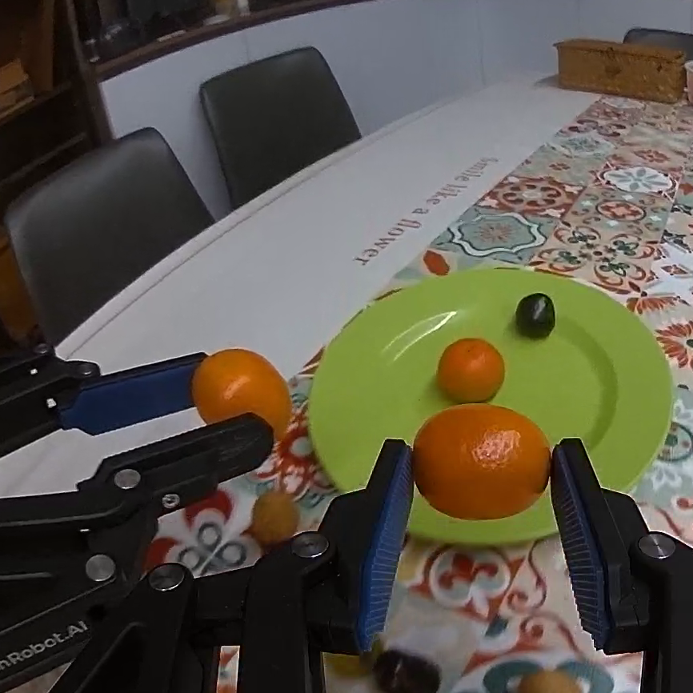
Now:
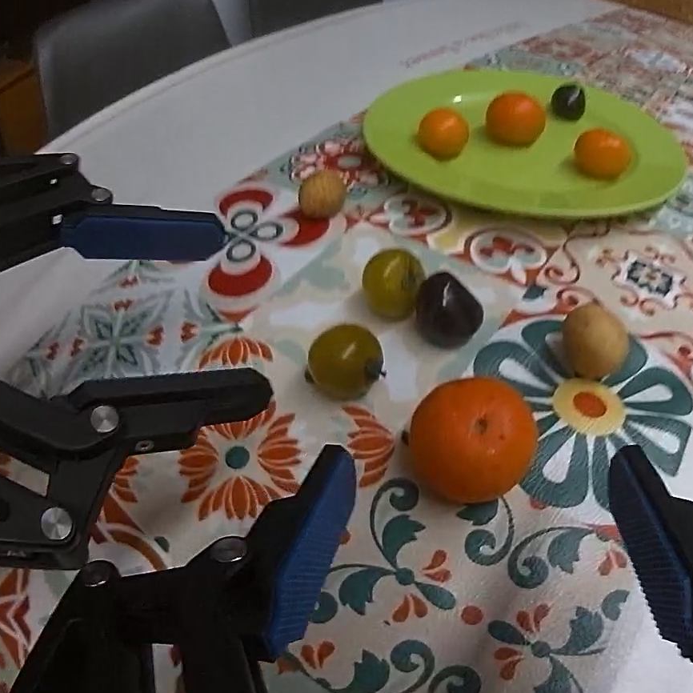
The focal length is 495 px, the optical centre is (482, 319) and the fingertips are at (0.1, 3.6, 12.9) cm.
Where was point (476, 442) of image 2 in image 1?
out of view
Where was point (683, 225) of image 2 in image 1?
[669, 480]
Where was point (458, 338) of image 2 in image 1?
out of view
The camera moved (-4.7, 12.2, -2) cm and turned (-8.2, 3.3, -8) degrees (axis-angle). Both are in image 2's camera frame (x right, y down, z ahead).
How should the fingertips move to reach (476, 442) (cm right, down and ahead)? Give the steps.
Match in image 1: out of view, so can't triangulate
Estimated depth ≈ 14.1 cm
Right of the camera = (x - centre x) × depth / focal length = (476 - 482) × 14.1 / 495 = -0.2 cm
Down from the camera = (y - centre y) × depth / focal length = (442 - 319) × 14.1 / 495 = 3.5 cm
From the fingertips = (right, down, depth) - fingertips = (-0.2, 3.5, 14.1) - (0.1, 3.6, 12.9) = (-0.3, -0.1, 1.2) cm
Between the fingers? maybe
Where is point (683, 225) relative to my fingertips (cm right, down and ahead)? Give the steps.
Match in image 1: (669, 480)
Lens distortion: too large to triangulate
Estimated depth ≈ 28.2 cm
Right of the camera ≈ 12.4 cm
Down from the camera ≈ -5.8 cm
From the fingertips = (right, down, depth) - fingertips = (12.4, -5.8, 28.2) - (0.1, 3.6, 12.9) = (12.3, -9.4, 15.3) cm
Between the fingers? no
